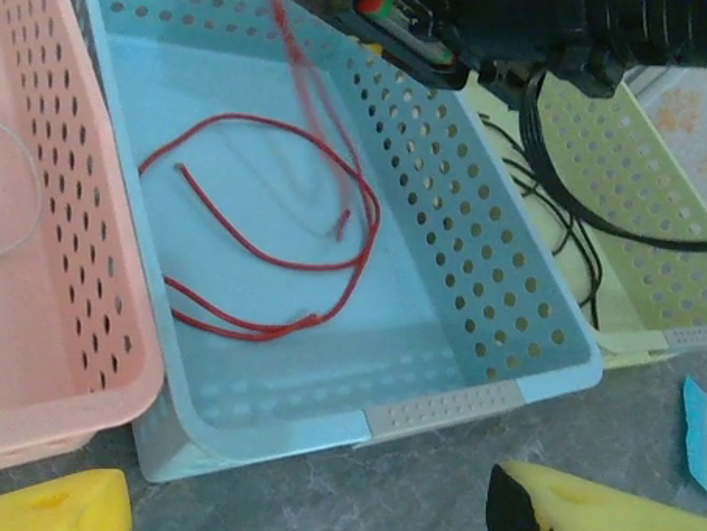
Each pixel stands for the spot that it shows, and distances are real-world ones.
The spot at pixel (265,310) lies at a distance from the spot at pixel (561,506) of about 247 mm.
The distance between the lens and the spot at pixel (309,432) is 196 mm.
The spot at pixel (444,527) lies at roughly 305 mm from the camera.
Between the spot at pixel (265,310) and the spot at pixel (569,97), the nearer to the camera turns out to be the spot at pixel (265,310).
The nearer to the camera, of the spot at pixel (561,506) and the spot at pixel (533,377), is the spot at pixel (561,506).
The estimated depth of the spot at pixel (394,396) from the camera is 328 mm.
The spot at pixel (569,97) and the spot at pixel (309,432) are 451 mm apart.
